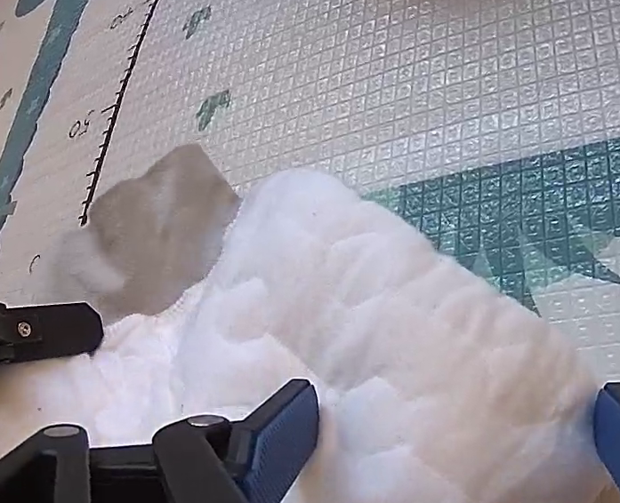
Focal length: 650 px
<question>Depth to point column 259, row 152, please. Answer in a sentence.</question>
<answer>Point column 259, row 152 sits 0.300m from the camera.</answer>
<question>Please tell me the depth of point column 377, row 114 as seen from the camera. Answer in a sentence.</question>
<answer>Along the camera's viewing axis, point column 377, row 114 is 0.262m out.</answer>
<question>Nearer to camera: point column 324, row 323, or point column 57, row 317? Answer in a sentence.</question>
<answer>The nearer to the camera, of point column 324, row 323 and point column 57, row 317, is point column 324, row 323.</answer>
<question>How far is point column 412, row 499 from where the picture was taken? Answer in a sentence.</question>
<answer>The camera is separated from point column 412, row 499 by 0.127m.</answer>
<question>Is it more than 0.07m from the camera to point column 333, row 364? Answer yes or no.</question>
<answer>Yes</answer>
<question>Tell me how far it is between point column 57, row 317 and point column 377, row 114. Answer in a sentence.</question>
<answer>The Euclidean distance from point column 57, row 317 to point column 377, row 114 measures 0.147m.</answer>
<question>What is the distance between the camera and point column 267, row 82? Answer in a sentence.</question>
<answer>The camera sees point column 267, row 82 at a depth of 0.320m.</answer>
